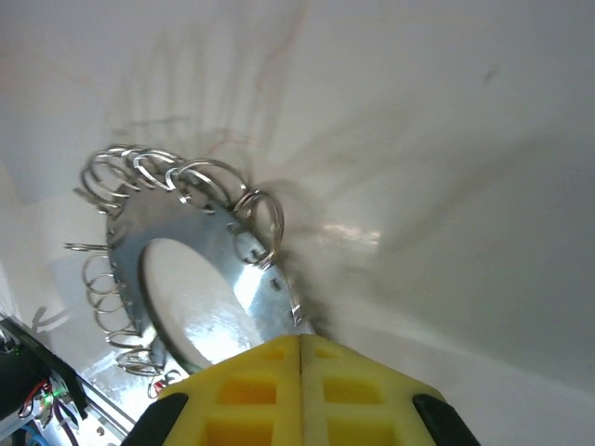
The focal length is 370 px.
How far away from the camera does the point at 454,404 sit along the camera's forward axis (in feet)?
0.327

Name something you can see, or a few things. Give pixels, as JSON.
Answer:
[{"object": "keyring", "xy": [246, 283]}]

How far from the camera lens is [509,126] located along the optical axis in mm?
67

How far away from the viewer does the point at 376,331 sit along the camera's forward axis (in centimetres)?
10.6

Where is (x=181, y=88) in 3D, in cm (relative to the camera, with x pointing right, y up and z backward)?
(-3.6, 4.2, -11.5)

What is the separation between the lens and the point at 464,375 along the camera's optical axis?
0.309 ft

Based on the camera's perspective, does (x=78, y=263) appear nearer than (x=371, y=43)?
No

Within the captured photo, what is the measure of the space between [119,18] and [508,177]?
0.410ft

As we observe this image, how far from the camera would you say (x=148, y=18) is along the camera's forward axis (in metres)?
0.111

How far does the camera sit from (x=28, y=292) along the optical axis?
346 mm

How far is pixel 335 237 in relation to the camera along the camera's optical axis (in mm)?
102

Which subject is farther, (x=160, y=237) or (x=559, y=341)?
(x=160, y=237)

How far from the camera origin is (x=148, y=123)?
13.2 cm

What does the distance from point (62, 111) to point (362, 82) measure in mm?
151

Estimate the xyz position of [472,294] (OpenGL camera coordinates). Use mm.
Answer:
(41, -17, -84)

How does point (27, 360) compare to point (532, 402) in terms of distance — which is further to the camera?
point (27, 360)

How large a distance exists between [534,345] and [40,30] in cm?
20.4

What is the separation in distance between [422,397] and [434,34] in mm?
66
